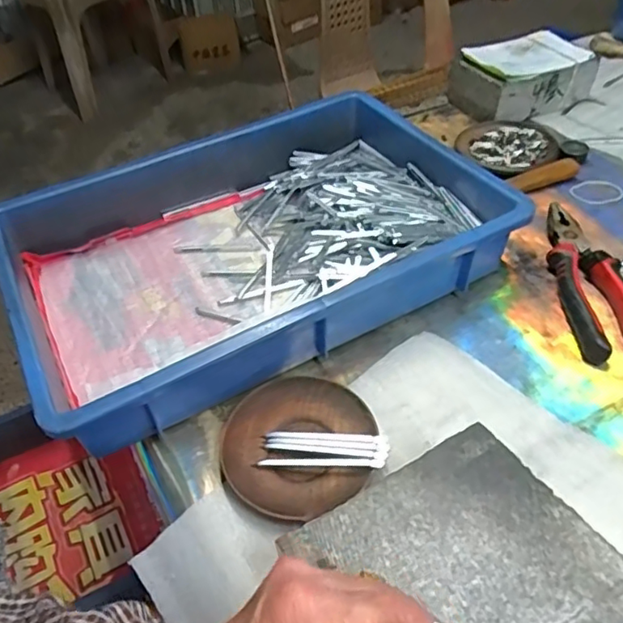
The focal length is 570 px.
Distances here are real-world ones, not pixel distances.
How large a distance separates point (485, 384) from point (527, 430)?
0.161 ft

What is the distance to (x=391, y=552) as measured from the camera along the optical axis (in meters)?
0.326

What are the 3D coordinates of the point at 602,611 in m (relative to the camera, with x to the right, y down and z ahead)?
(0.147, 0.152, 0.301)

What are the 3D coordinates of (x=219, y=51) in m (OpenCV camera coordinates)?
(-0.325, -0.915, 2.018)

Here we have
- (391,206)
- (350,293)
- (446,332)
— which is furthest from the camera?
(391,206)

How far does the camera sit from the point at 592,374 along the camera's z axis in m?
0.477

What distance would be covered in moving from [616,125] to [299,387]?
54.8 cm

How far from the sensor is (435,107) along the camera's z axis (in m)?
0.780

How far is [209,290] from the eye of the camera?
55.1 centimetres

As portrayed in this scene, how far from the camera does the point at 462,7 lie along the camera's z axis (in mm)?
2240

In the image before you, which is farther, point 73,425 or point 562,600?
point 73,425

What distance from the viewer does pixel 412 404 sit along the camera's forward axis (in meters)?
0.461

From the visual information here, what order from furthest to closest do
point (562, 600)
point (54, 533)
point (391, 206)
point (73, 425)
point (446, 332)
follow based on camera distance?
point (54, 533)
point (391, 206)
point (446, 332)
point (73, 425)
point (562, 600)

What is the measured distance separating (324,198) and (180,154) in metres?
0.156

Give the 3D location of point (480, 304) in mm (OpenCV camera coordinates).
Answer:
(153, -6, 536)

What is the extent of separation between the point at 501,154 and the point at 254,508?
19.70 inches

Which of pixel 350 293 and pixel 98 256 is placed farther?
pixel 98 256

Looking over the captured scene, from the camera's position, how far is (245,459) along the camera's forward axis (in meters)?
0.427

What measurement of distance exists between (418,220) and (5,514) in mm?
615

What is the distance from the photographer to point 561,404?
0.459 m

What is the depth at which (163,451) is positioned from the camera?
0.444 metres

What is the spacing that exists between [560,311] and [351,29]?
0.810m

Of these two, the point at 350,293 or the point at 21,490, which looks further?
the point at 21,490
